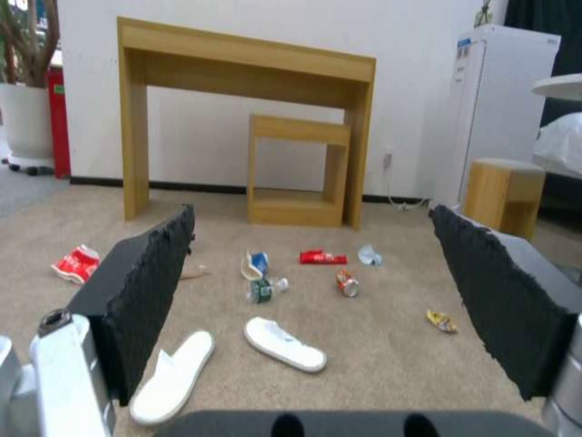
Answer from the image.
how far is the spot at pixel (100, 124) from the spot at pixel (241, 269) in real life
I need it in m. Round it. 1.6
Estimate the camera's range to the spot at pixel (69, 105). I need it in m. Round it. 2.0
Which one is more in the foreground, the spot at pixel (322, 281) or the spot at pixel (418, 215)? spot at pixel (322, 281)
How far does the camera sit from the spot at pixel (132, 218), in m? Round it. 1.6
From where this photo was taken, how far away is the spot at pixel (241, 269), in m? Round it. 1.2
which is deeper the spot at pixel (233, 318) or the spot at pixel (100, 124) spot at pixel (100, 124)
